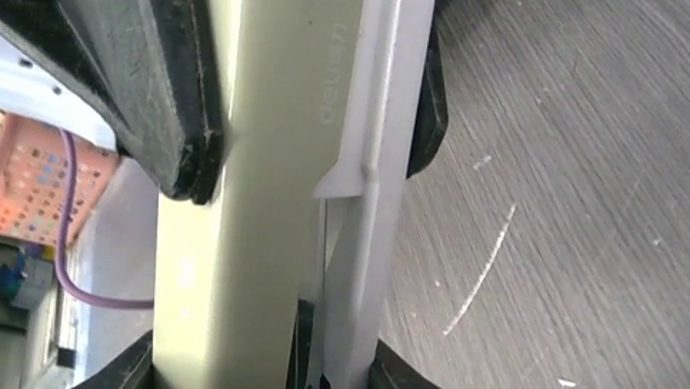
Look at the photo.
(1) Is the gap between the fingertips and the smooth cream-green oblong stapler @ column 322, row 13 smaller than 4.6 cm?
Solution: no
